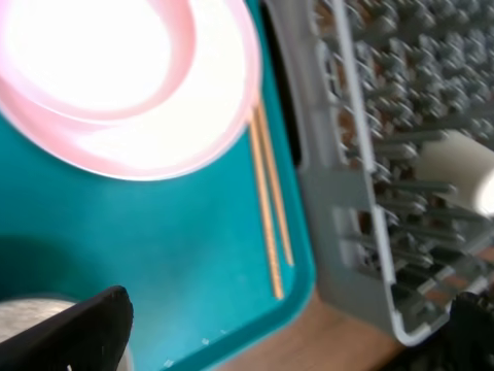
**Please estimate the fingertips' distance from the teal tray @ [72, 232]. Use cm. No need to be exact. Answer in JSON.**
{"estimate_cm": 21}

